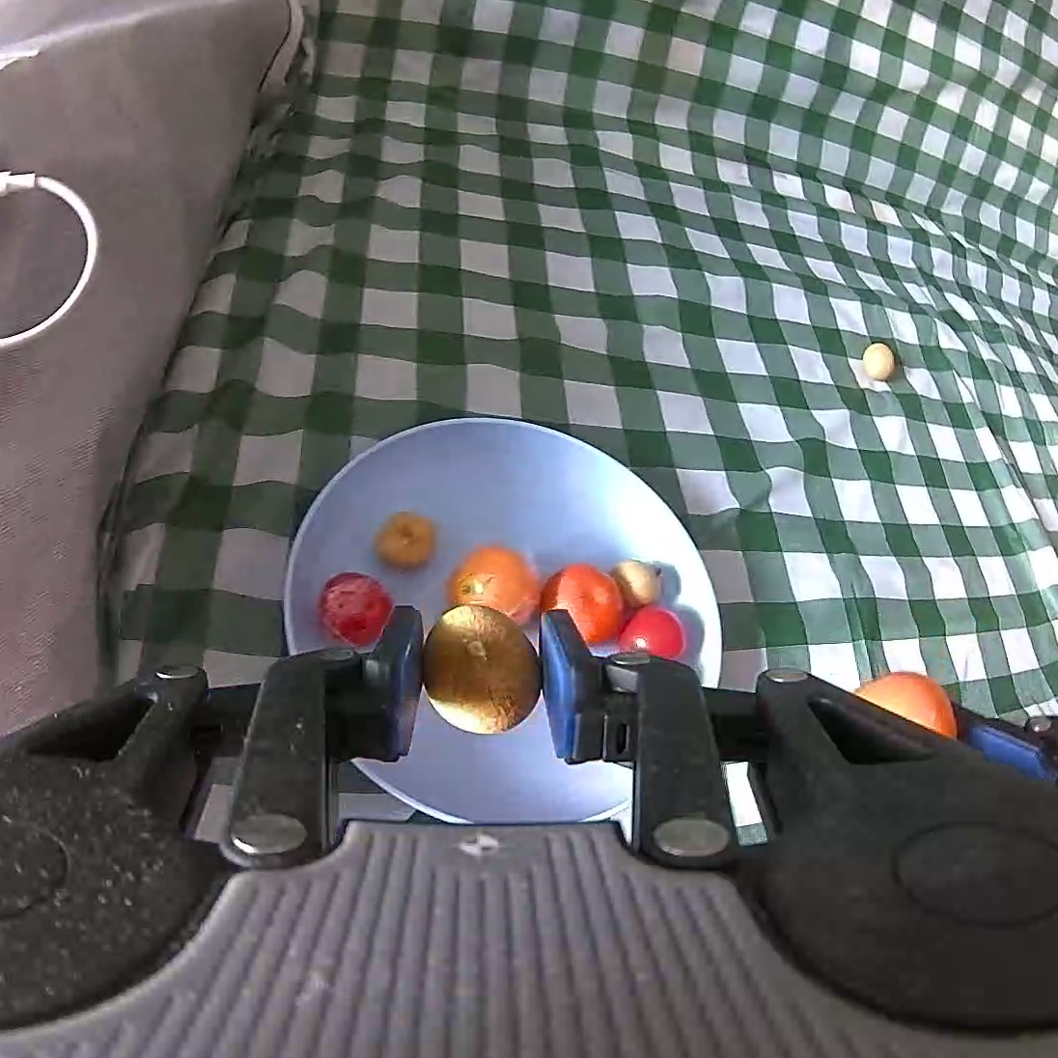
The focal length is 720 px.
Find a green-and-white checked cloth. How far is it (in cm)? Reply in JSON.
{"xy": [668, 109], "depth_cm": 59.9}
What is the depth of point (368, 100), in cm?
54.3
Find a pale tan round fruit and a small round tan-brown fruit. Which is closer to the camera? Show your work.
Pale tan round fruit: at (636, 580), depth ≈ 32.2 cm
Small round tan-brown fruit: at (481, 658), depth ≈ 12.9 cm
Comparison: 12.9 < 32.2
Answer: small round tan-brown fruit
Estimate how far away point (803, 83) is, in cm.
57.8
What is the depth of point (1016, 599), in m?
0.396
